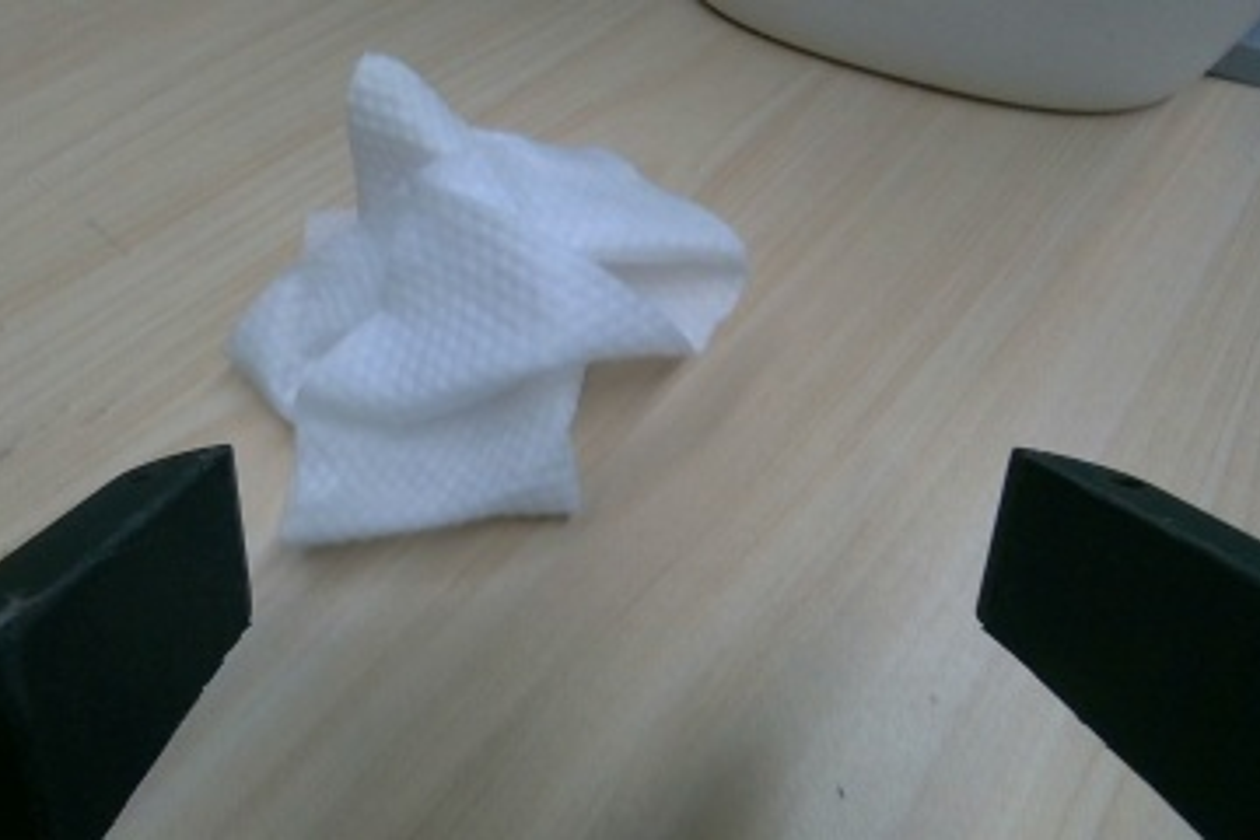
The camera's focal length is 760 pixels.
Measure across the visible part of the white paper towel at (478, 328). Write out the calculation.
Real size ≈ 9.1 cm
Edge pixels: (383, 534), (563, 147)
Size in the image = √((563 - 383)² + (534 - 147)²) = 427 px
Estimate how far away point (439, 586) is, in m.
0.15
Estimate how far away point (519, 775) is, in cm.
13.2
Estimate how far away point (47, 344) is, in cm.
17.9
